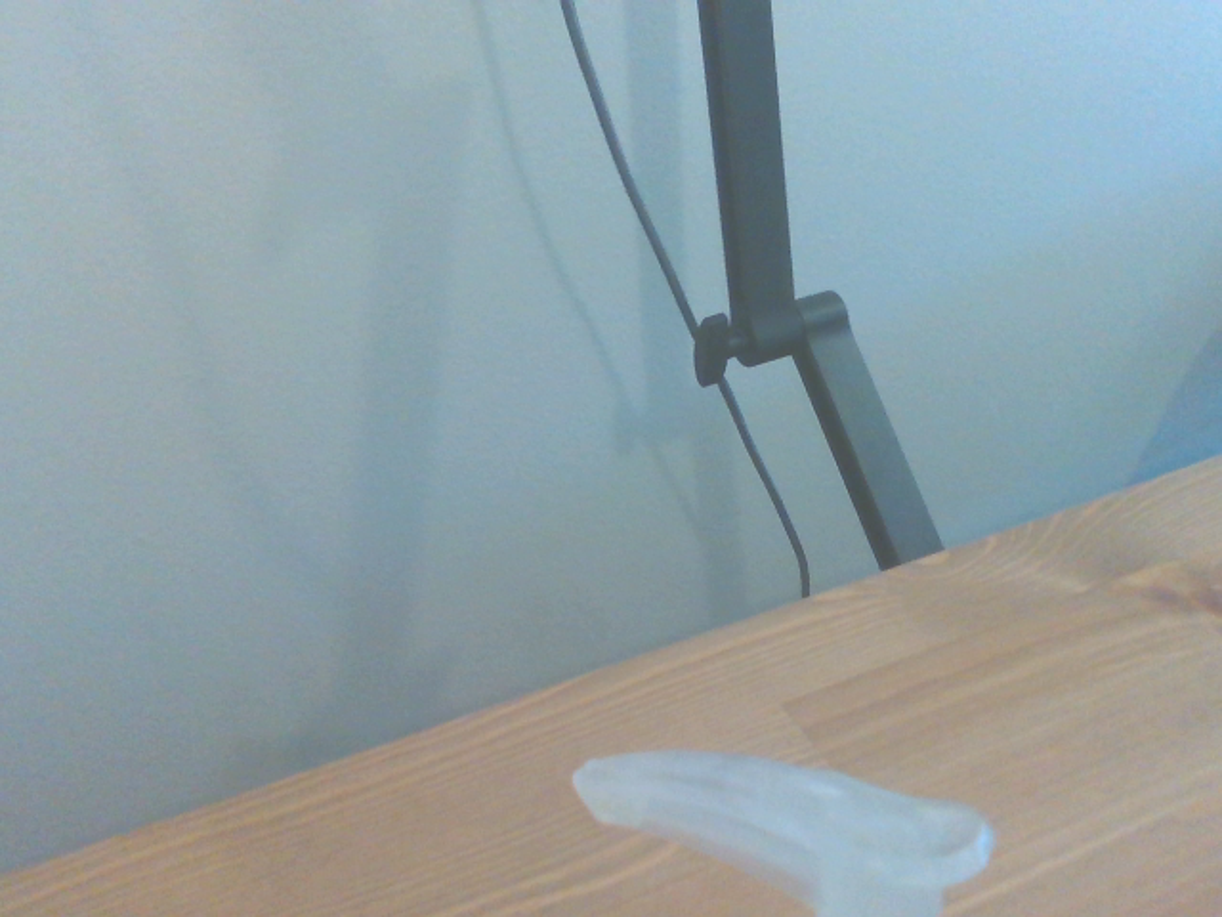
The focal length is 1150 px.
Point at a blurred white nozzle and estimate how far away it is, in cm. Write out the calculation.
Position in the image: (787, 822)
Edges: (574, 780), (968, 879)
Apparent size = √((968 − 574)² + (879 − 780)²) = 406 px
Actual size ≈ 11.5 cm
Depth = focal length × actual size ÷ apparent size = 1150 × 11.5 ÷ 406 = 32.6 cm
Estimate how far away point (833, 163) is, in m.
0.69
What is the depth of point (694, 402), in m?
0.75
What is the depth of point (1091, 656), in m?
0.39
